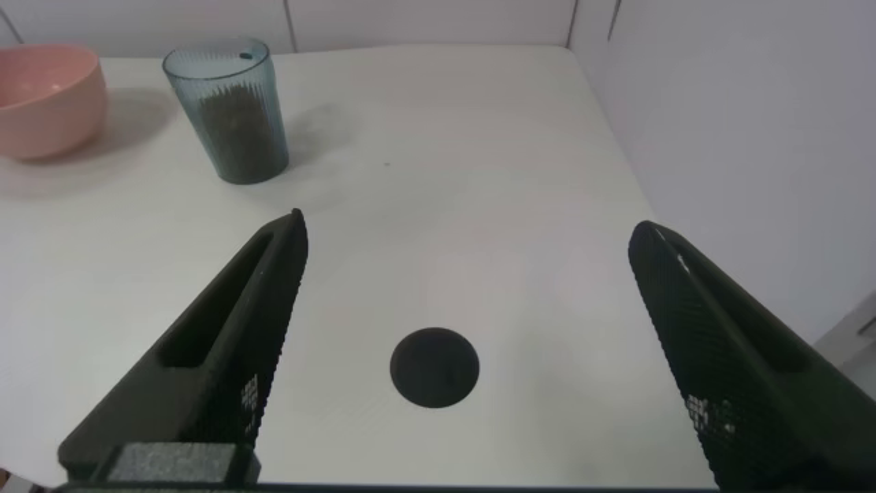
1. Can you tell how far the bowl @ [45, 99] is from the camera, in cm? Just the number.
39.1
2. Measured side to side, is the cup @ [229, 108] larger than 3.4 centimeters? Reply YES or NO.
YES
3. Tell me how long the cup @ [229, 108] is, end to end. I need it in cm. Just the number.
12.9
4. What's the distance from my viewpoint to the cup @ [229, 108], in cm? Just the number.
36.1
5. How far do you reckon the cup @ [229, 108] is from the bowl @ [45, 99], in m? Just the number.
0.181
